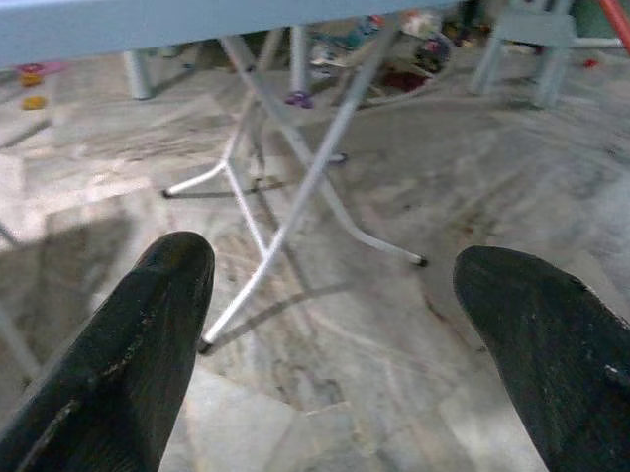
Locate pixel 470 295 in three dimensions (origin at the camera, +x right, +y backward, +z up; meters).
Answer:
(0.038, -0.097, -0.014)

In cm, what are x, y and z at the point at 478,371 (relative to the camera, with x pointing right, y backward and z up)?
(35.6, -86.9, -29.4)

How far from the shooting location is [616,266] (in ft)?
3.536

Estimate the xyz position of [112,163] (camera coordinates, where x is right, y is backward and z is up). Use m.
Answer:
(-0.671, -1.335, 0.240)

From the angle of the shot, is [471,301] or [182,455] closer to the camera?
[471,301]

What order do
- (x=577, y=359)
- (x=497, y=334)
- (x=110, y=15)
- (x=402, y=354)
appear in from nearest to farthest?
(x=577, y=359)
(x=497, y=334)
(x=110, y=15)
(x=402, y=354)

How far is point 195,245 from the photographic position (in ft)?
0.299

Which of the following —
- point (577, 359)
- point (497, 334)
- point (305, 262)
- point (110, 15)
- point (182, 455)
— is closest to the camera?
point (577, 359)

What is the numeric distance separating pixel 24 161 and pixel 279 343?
110.6 cm

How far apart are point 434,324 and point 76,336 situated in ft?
3.126

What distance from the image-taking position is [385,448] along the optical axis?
2.517 ft

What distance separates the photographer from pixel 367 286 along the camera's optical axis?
100.8cm

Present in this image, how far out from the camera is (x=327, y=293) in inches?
39.07

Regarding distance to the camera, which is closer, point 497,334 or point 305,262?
point 497,334

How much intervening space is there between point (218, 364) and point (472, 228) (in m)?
0.785

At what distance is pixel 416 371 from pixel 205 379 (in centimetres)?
44.9

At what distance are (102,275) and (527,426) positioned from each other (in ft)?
3.620

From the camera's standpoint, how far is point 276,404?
0.815 metres

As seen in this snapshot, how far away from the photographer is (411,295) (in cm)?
99.4

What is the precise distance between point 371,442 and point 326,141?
0.578m

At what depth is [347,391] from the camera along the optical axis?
0.836 meters

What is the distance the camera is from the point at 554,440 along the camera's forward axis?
0.069m
